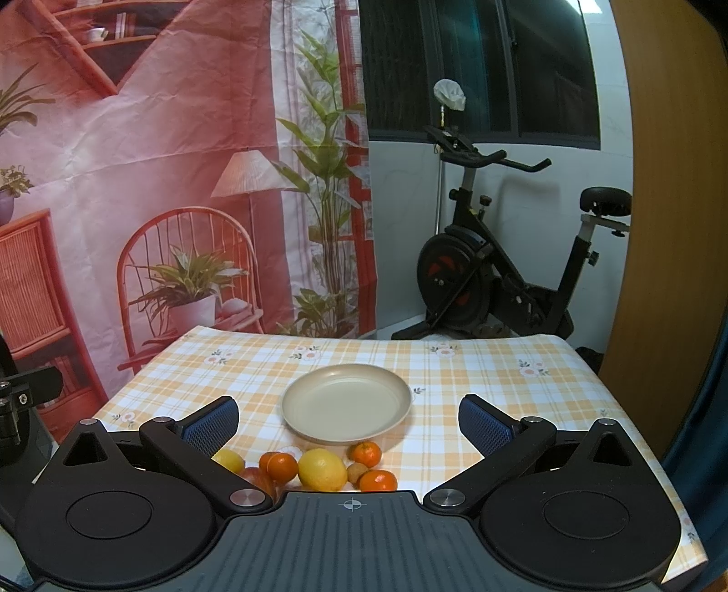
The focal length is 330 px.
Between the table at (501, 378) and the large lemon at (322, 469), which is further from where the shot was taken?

the table

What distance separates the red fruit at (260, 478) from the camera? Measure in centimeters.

33.5cm

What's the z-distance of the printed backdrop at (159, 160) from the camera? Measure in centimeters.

67.5cm

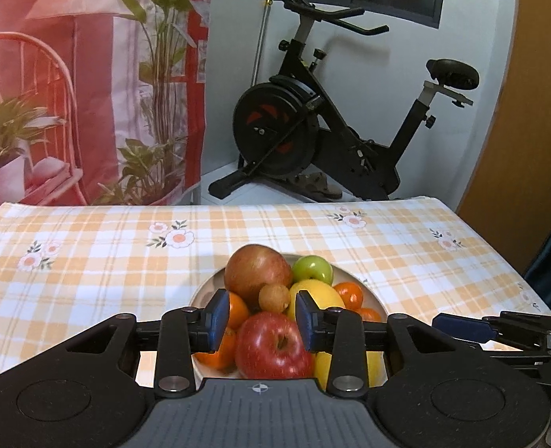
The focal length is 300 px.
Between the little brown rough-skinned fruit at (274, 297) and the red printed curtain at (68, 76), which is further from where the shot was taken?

the red printed curtain

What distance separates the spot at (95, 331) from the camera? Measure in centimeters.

7.9cm

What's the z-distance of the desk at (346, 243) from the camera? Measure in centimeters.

40.8cm

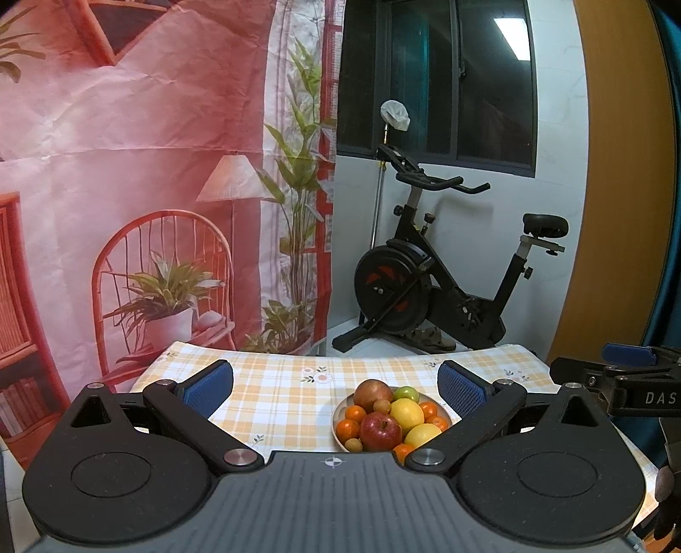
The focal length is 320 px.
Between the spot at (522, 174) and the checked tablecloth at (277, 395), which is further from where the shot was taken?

the spot at (522, 174)

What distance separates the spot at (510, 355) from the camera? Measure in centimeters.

69.2cm

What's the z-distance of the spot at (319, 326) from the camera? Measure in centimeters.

129.1cm

